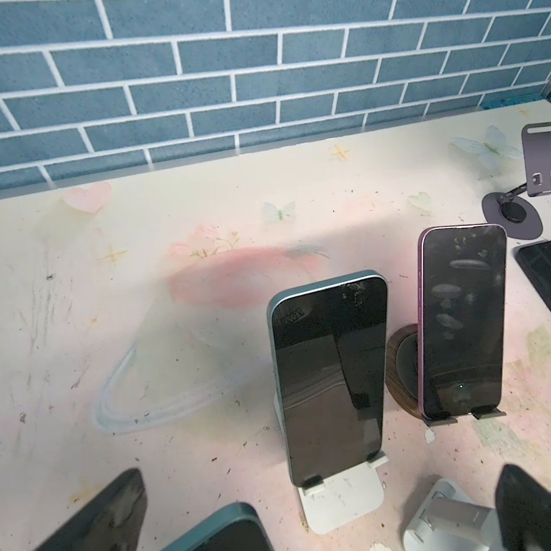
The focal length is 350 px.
The side offset from the fingertips to the white stand at (347, 494) works out to 22 millimetres right.
The white stand at (347, 494) lies at roughly 281 millimetres from the camera.
Aligning the TCP with the black phone at (463, 252) requires a shift to the right.
